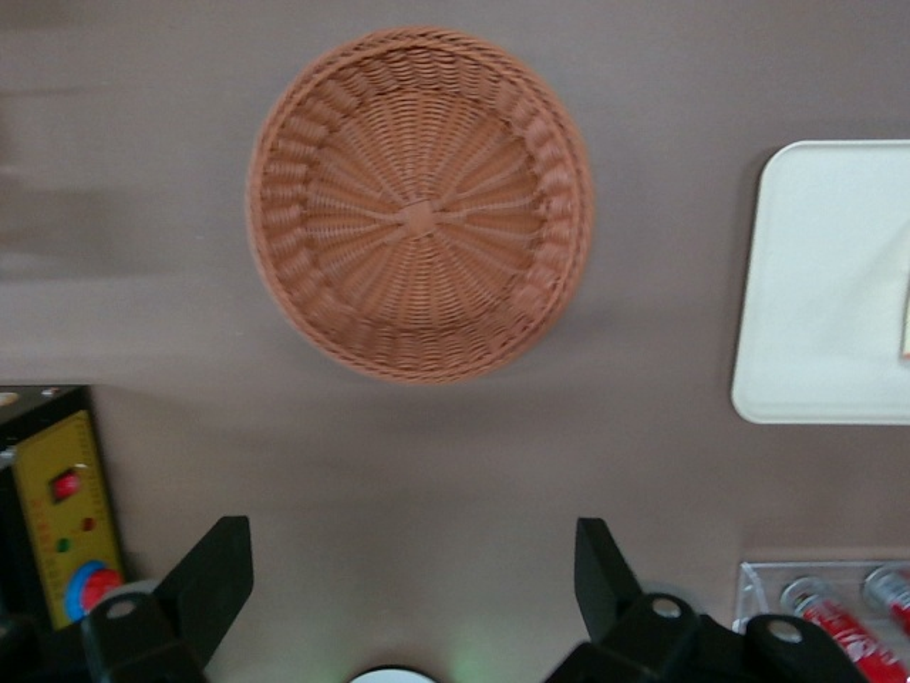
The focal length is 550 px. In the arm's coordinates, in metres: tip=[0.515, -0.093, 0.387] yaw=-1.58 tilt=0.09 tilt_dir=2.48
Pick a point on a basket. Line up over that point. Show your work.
Basket: pixel (421, 221)
Spot straight below the gripper: (464, 312)
Gap right in the image ≈ -0.039 m
Gap up in the image ≈ 0.085 m
Image right, in the arm's axes = (cos(yaw), sin(yaw)) = (cos(-1.58), sin(-1.58)) = (-0.009, -1.000)
Image up, in the arm's axes = (-sin(yaw), cos(yaw)) = (1.000, -0.009)
Move = gap right * image right + gap up * image up = -0.039 * (-0.009, -1.000) + 0.085 * (1.000, -0.009) = (0.085, 0.038) m
Target = tip + move = (0.515, -0.093) + (0.085, 0.038) = (0.600, -0.055) m
Distance to move = sqrt(0.085^2 + 0.038^2) = 0.093 m
Already lined up (within 0.02 m)? 0.093 >= 0.02, so no
